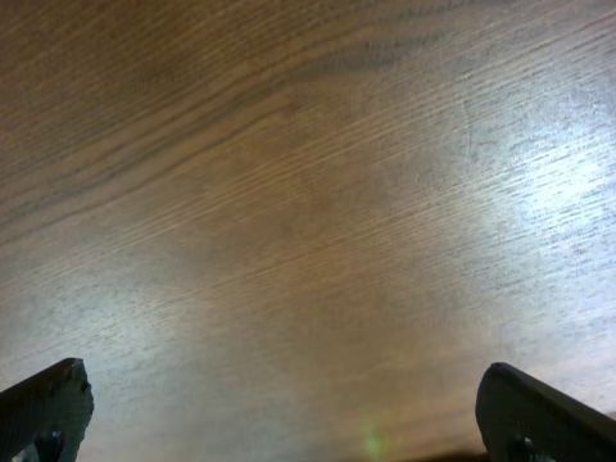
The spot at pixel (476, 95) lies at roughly 18.3 cm from the camera.
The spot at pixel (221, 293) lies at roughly 24.2 cm from the camera.
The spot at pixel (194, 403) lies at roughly 30.1 cm from the camera.
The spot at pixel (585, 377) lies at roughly 28.7 cm from the camera.
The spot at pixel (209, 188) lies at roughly 20.5 cm from the camera.
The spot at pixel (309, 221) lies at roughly 21.7 cm from the camera.
